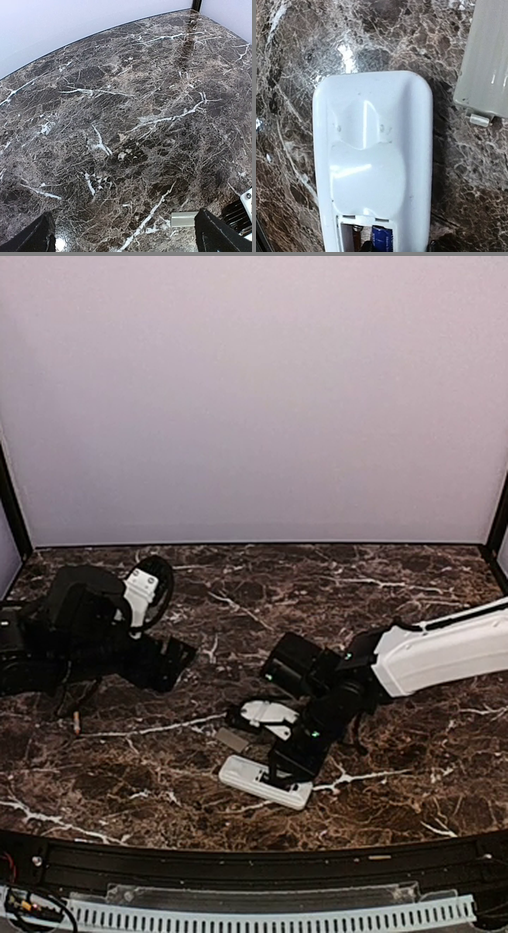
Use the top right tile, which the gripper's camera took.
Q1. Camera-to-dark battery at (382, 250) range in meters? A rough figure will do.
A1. around 0.08 m

